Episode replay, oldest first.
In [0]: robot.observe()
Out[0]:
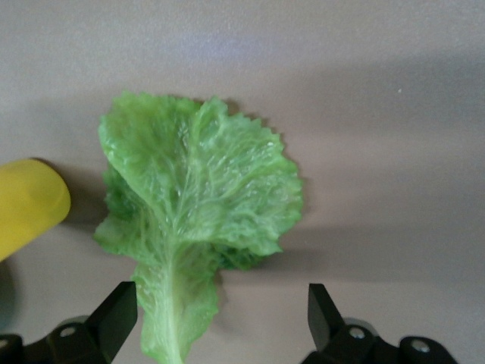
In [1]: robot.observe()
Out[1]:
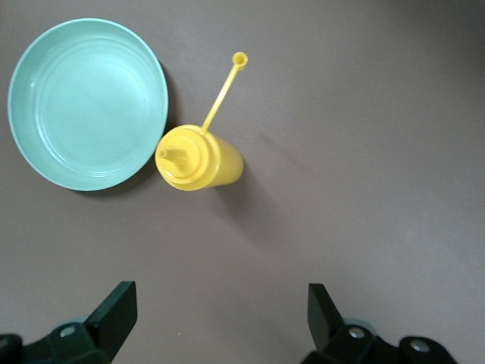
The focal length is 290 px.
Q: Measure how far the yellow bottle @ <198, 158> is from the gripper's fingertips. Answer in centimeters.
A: 8.4
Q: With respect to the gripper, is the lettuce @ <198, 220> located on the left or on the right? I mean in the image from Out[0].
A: left
